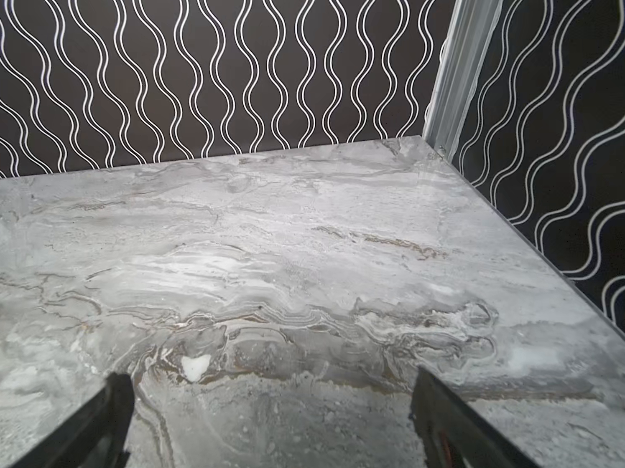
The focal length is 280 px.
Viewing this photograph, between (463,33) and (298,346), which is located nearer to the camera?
(298,346)

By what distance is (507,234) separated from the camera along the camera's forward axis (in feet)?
0.985

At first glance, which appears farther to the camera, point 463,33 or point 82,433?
point 463,33

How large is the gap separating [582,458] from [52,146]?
66.1cm

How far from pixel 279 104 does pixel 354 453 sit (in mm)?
412

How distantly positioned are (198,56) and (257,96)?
0.094 meters

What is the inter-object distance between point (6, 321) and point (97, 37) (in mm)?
343

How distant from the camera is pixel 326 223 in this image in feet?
1.012

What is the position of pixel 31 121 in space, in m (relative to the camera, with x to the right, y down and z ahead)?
(-0.435, -0.164, 0.380)

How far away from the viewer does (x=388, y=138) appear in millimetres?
496

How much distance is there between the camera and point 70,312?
0.721 feet

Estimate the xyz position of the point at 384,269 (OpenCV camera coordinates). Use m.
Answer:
(0.063, 0.030, 0.265)

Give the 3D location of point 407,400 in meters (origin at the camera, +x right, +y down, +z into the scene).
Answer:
(0.059, 0.098, 0.188)

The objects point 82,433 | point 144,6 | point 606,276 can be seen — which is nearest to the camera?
point 82,433

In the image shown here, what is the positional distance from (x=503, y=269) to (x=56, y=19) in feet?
1.881

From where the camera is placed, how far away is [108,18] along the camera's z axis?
0.328 m

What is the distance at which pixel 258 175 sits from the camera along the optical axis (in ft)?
1.243

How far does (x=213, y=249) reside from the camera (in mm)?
278

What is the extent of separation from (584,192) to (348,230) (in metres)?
0.220

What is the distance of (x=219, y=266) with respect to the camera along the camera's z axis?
0.857 ft

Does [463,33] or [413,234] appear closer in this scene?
[413,234]

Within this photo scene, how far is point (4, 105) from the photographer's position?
361 millimetres

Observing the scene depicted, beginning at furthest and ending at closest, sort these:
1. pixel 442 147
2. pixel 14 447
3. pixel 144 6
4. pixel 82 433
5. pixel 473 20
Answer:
pixel 442 147, pixel 473 20, pixel 144 6, pixel 14 447, pixel 82 433
